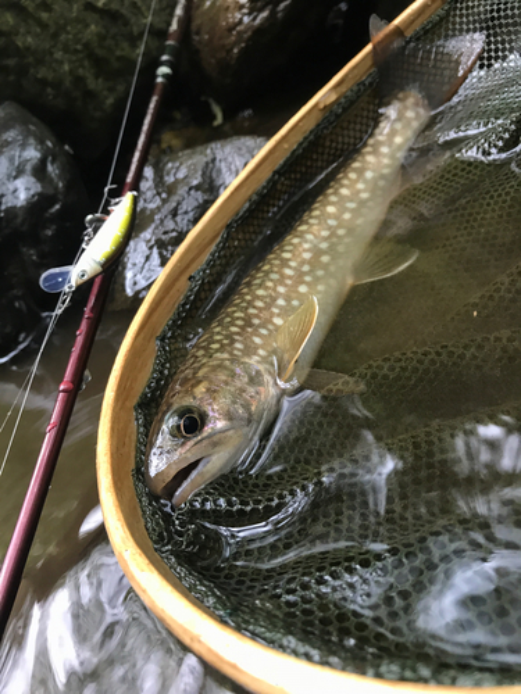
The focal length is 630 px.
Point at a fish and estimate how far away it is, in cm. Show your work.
Location: (299, 282)
Endpoints: (166, 494), (461, 36)
Apparent size = sqrt((461 - 166)**2 + (494 - 36)**2) = 545 px
Physical size ~ 24.5 cm
Depth = focal length * physical size / apparent size = 630 * 24.5 / 545 = 28.3 cm
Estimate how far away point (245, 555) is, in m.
0.22
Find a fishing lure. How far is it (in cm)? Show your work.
Location: (95, 247)
Endpoints: (54, 292), (136, 193)
Apparent size = sqrt((136 - 54)**2 + (292 - 193)**2) = 129 px
Physical size ~ 5.4 cm
Depth = focal length * physical size / apparent size = 630 * 5.4 / 129 = 26.4 cm
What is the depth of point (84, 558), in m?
0.27
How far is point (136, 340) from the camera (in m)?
0.25
